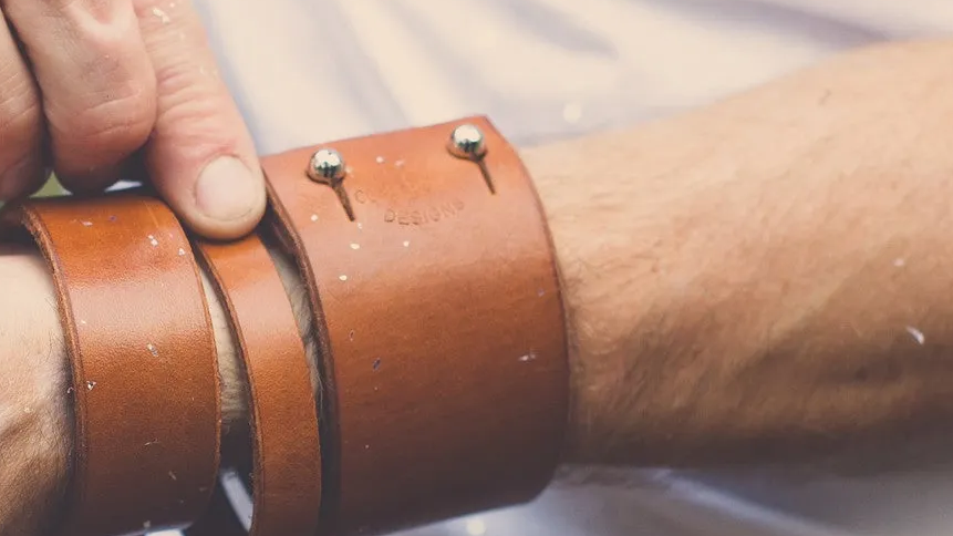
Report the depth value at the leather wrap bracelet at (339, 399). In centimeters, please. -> 40.4 cm.
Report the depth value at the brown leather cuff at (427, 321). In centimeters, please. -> 40.8 cm.
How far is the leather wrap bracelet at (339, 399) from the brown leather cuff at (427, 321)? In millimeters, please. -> 22 mm.
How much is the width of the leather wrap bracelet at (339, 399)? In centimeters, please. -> 9.2 cm.
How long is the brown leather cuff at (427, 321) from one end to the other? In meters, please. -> 0.072 m.
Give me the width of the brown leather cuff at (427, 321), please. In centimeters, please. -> 4.5 cm.
